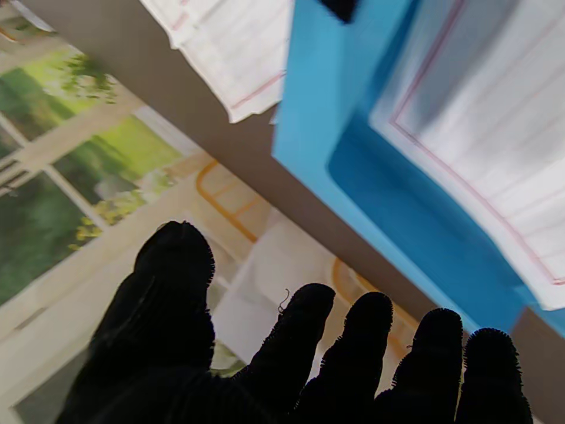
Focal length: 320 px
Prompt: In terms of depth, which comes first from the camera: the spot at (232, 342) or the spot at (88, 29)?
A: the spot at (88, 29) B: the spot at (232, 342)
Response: B

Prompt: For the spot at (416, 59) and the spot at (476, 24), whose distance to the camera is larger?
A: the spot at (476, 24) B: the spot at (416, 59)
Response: B

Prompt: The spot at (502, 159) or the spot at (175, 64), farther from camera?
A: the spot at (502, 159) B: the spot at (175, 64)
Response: B

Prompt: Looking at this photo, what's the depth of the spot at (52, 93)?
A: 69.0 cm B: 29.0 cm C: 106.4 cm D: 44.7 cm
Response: A

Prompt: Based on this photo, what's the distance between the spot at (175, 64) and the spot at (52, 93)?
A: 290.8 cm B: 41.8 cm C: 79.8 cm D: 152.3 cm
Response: B

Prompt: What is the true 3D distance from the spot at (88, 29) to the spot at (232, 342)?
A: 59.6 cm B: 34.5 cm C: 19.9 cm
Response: A

